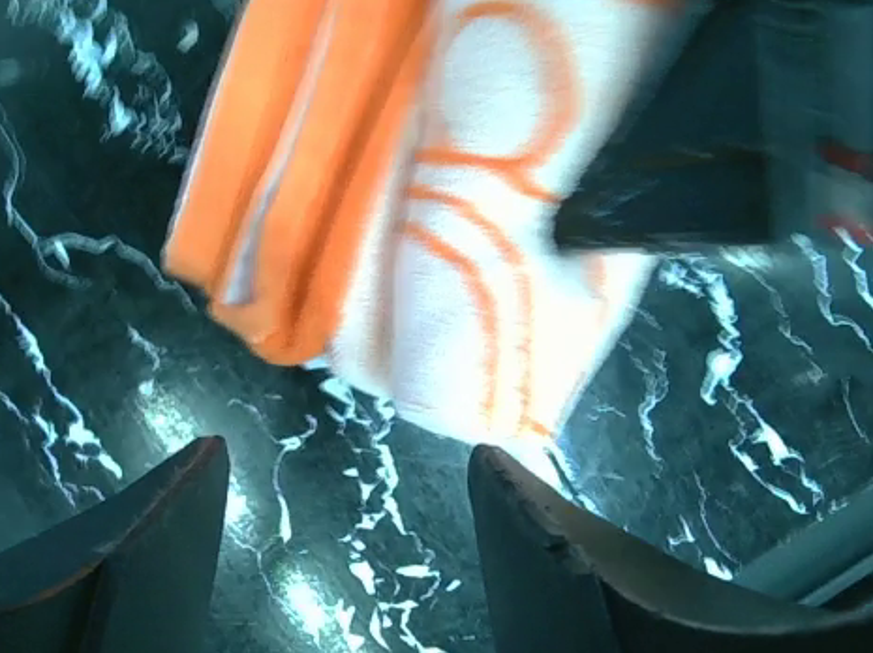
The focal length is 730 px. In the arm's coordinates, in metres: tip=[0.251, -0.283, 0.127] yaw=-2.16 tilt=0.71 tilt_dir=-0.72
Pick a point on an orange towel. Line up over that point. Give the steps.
Orange towel: pixel (412, 177)
Where the gripper would land: (314, 366)
Offset right in the image ≈ 0.027 m
Offset up in the image ≈ 0.065 m
Image right, in the arm's axes = (cos(yaw), sin(yaw)) = (cos(-2.16), sin(-2.16)) = (-0.556, -0.831)
Image up, in the arm's axes = (-sin(yaw), cos(yaw)) = (0.831, -0.556)
Move = offset right · image right + offset up · image up = 0.027 · (-0.556, -0.831) + 0.065 · (0.831, -0.556) = (0.039, -0.059) m
Target = tip + move = (0.251, -0.283) + (0.039, -0.059) = (0.290, -0.342) m
Length of the move = √(0.039² + (-0.059)²) = 0.071 m
Already lined up (within 0.02 m)? 0.071 ≥ 0.02, so no
